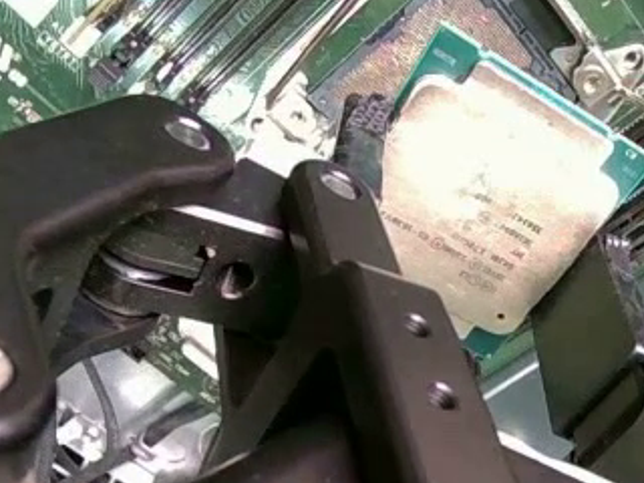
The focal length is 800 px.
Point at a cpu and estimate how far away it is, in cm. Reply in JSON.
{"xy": [514, 208], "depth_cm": 14.9}
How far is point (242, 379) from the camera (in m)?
0.111
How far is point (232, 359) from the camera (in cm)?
11.3
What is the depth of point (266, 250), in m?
0.108
